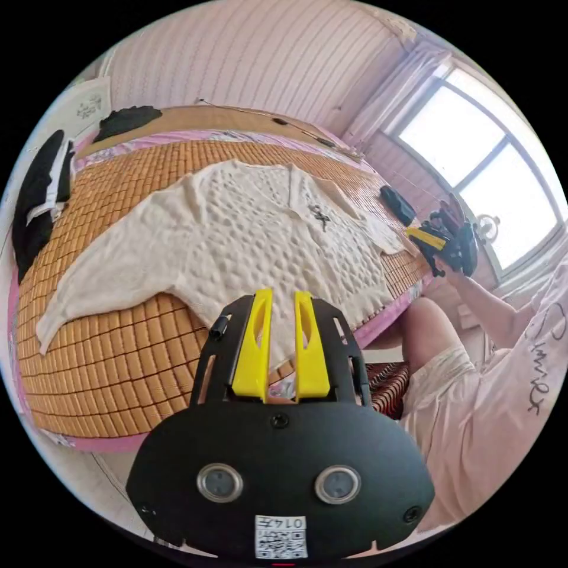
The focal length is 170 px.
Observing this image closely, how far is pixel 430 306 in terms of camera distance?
51.5 centimetres

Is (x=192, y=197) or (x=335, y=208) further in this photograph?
(x=335, y=208)

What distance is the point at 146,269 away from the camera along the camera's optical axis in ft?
0.821

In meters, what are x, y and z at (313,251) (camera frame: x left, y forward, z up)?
(-0.068, 0.393, 0.094)

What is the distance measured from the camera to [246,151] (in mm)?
562

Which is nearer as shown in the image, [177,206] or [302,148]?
[177,206]

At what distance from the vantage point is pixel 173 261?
0.274m

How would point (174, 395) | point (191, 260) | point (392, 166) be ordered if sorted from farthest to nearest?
point (392, 166)
point (191, 260)
point (174, 395)

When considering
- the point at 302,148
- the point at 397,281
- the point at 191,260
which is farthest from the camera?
the point at 302,148

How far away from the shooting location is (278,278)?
1.095 ft

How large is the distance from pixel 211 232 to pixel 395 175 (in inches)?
91.10

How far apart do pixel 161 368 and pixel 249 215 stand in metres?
0.376

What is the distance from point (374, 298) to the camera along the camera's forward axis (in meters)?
0.429

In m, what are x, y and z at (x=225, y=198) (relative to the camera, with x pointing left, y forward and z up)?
(0.157, 0.381, 0.238)

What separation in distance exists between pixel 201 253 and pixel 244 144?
0.685 m

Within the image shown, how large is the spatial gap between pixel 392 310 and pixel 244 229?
1.669 feet

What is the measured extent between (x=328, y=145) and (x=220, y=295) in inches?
59.38

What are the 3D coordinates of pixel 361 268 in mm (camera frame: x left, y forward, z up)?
(-224, 457, 62)

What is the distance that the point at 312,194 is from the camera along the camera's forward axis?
21.80 inches

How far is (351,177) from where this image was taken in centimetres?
83.7

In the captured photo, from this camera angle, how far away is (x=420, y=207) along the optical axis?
4.647 feet

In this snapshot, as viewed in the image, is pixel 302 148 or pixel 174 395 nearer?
pixel 174 395

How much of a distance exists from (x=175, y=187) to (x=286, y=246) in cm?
35.7
